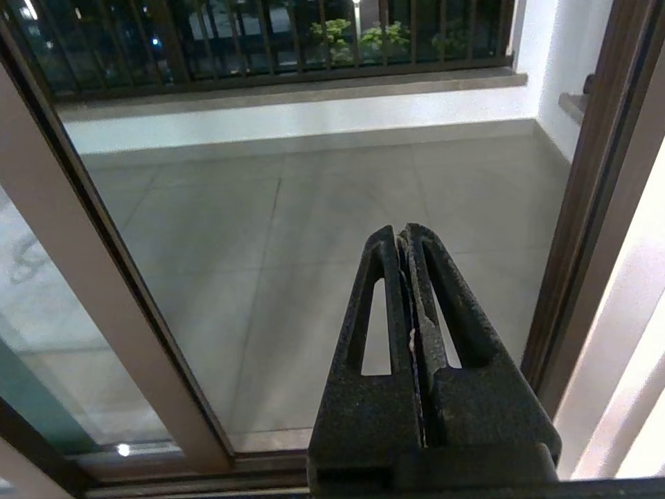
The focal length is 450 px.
how far apart the spot at pixel (x=292, y=87) and the spot at pixel (x=199, y=44)
Measure in m.
=> 0.44 m
dist the spot at pixel (x=539, y=109) to the spot at pixel (x=530, y=136) in m?
=> 0.22 m
Give me the depth of the spot at pixel (x=231, y=129). Measure in m.
=> 2.01 m
In three-dimensional space, how far apart are the spot at pixel (x=231, y=129) and the spot at pixel (x=280, y=420) in m?
=> 1.36 m
